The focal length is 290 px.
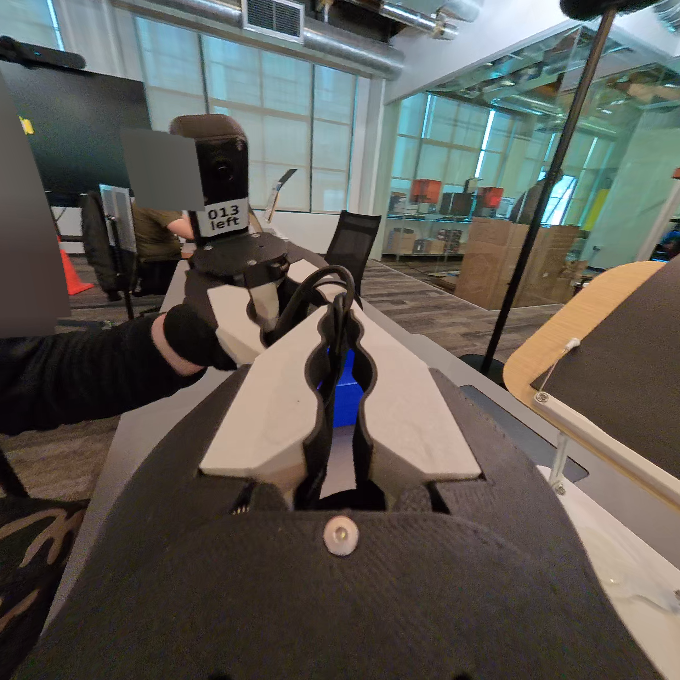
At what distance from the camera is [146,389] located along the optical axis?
306mm

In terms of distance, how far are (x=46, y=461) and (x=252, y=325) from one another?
164.2 cm

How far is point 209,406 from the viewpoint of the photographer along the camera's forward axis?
0.260 feet

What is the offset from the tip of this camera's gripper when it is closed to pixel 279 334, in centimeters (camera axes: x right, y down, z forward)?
(-3.8, 1.2, 2.2)

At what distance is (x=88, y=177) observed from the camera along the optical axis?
8.977ft

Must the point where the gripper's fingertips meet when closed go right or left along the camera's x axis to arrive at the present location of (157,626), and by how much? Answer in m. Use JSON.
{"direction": "left", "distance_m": 0.026}

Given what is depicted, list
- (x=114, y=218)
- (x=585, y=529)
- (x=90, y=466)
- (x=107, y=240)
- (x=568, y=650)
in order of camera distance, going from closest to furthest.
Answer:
(x=568, y=650) < (x=585, y=529) < (x=90, y=466) < (x=114, y=218) < (x=107, y=240)

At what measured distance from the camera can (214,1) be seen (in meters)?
3.04

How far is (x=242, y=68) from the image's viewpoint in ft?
12.90

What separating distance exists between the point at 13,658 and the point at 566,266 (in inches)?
179.55

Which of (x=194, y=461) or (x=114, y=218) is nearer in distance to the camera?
(x=194, y=461)

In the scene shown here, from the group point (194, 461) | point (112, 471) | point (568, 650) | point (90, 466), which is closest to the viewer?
point (568, 650)

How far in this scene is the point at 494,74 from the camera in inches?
149.35

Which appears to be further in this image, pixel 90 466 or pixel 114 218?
pixel 114 218

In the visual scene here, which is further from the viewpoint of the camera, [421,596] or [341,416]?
[341,416]

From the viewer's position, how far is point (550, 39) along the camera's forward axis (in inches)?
116.38

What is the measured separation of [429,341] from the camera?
0.86 m

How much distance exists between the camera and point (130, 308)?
167.6 cm

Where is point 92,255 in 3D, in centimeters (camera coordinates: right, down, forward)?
(-144.9, -49.2, 166.9)

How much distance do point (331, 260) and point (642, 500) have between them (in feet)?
5.62

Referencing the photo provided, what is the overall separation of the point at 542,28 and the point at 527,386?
3.67 m

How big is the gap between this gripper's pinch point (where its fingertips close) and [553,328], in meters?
0.36

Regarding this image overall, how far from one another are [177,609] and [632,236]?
15.733 ft

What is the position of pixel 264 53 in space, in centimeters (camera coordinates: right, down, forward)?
(-104.0, -396.2, 394.3)

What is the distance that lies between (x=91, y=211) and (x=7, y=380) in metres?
1.88

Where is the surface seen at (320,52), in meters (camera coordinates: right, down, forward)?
(-0.251, -3.667, 3.644)

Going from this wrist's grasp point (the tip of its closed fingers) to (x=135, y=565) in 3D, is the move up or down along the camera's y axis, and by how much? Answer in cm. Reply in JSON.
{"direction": "down", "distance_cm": 5.4}
